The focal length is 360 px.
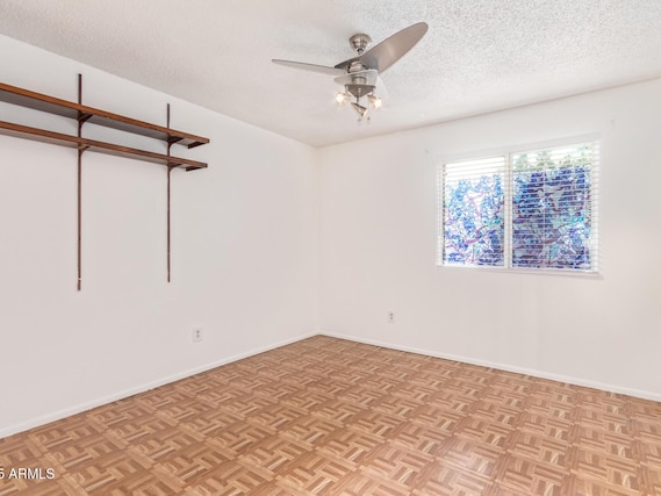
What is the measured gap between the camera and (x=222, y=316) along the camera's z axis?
364cm

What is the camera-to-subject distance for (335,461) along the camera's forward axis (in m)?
2.01

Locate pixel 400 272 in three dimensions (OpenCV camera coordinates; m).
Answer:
(0.80, 0.28, 4.11)

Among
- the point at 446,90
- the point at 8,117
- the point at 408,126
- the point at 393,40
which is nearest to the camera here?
the point at 393,40

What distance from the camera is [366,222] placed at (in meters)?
4.38

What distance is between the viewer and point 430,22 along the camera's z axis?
2050 mm

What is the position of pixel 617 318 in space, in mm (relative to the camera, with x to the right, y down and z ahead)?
(2330, 575, 2838)

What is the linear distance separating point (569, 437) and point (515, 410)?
1.31 ft

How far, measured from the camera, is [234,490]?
179 centimetres

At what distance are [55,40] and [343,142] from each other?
9.57 ft

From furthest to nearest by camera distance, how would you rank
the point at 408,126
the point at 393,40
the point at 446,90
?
the point at 408,126
the point at 446,90
the point at 393,40

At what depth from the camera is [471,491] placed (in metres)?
1.74

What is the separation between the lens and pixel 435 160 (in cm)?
383

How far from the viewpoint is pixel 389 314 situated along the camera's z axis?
13.8 ft

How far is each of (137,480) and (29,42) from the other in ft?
8.93

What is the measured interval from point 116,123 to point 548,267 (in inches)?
147

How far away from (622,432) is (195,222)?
11.9ft

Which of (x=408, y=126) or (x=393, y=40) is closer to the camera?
(x=393, y=40)

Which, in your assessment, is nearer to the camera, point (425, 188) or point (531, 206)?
point (531, 206)

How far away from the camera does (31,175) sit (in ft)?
8.03

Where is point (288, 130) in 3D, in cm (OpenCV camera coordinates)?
(-47, -132, 410)

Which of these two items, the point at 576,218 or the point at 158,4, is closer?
the point at 158,4

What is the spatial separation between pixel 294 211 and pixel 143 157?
6.25ft
